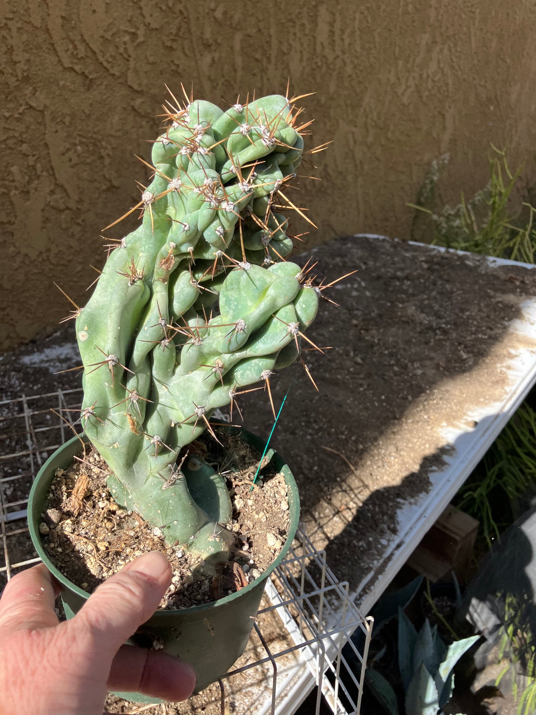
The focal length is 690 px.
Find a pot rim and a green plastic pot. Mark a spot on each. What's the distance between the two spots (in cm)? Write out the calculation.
Pot rim: at (158, 611), depth ~ 37.4 cm
Green plastic pot: at (176, 627), depth ~ 38.6 cm
Gap in the image plane ~ 1.5 cm
Depth gap = 38.6 - 37.4 = 1.2 cm
Distance = sqrt(gap in the image plane**2 + depth gap**2) = sqrt(1.5**2 + 1.2**2) = 1.9 cm
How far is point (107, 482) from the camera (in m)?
0.45
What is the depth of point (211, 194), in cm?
35.4
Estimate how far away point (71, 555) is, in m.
0.41
